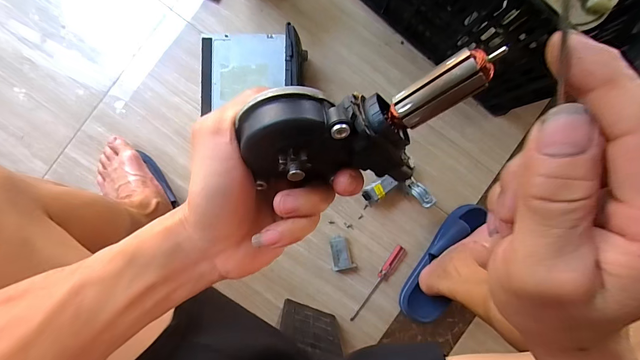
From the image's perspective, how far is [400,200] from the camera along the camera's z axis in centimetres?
67.0

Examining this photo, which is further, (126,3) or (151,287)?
(126,3)

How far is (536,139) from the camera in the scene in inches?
4.76

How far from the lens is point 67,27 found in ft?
2.101

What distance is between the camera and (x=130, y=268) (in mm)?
178

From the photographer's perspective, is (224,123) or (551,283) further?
(224,123)

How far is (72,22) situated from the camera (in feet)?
2.096

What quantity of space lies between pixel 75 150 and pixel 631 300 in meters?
0.840

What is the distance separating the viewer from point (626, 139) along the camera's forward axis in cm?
10.6

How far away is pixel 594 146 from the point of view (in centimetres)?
11.1

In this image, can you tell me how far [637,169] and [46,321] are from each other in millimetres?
285

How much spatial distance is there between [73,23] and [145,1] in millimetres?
161

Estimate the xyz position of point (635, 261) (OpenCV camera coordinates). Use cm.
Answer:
(10.9, 2.8, 10.5)

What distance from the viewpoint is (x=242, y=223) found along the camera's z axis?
183 mm

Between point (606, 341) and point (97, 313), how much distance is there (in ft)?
0.855

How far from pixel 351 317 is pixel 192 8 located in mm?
747

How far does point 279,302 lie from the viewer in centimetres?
68.4

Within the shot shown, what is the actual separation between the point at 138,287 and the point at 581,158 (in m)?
0.226

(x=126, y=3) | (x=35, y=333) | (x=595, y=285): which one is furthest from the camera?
(x=126, y=3)

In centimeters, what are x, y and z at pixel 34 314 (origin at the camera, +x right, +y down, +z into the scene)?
(-16.4, 7.7, 17.5)

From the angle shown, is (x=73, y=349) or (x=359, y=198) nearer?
(x=73, y=349)

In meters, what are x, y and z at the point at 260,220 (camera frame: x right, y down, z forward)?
(-0.038, 0.026, 0.195)

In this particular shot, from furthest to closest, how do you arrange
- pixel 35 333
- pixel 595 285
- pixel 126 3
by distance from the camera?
pixel 126 3 > pixel 35 333 > pixel 595 285
